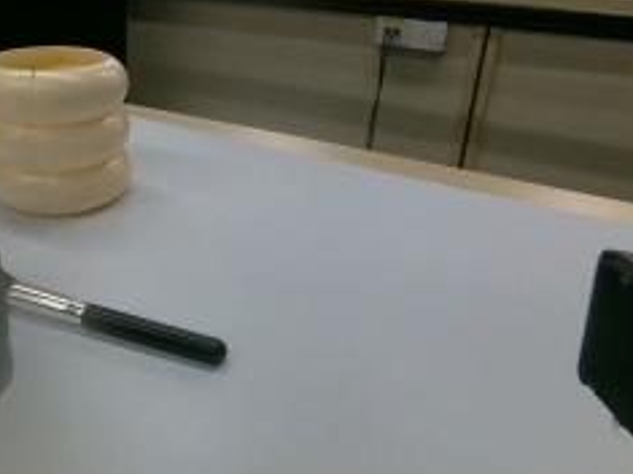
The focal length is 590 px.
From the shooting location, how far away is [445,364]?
0.939 feet

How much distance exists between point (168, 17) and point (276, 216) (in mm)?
1506

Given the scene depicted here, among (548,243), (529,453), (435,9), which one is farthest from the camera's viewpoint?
(435,9)

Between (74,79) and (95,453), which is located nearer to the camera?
(95,453)

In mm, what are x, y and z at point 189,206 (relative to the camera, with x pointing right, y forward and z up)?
(-91, 414, 22)

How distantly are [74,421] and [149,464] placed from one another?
40 millimetres

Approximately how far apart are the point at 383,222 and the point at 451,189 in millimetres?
88

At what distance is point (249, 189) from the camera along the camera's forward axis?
447mm

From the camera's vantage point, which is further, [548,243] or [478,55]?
[478,55]

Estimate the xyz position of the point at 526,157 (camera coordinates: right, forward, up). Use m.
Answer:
(0.523, 1.551, 0.202)

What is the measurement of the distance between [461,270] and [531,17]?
0.853 meters

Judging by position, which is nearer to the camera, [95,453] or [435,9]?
[95,453]

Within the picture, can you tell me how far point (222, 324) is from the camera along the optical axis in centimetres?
29.7

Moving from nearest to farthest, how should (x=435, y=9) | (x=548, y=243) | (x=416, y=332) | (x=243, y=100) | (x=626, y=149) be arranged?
1. (x=416, y=332)
2. (x=548, y=243)
3. (x=435, y=9)
4. (x=626, y=149)
5. (x=243, y=100)

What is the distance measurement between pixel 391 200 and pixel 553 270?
124 mm

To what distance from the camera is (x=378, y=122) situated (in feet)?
5.331

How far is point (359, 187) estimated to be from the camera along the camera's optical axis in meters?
0.466

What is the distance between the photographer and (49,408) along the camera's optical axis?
0.767 ft

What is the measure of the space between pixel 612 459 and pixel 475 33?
1.365m

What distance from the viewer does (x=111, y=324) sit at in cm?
27.4

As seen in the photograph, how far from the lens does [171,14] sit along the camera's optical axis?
66.86 inches

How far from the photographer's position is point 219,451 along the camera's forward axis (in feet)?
0.739

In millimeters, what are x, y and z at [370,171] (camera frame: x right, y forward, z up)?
(43, 498, 55)
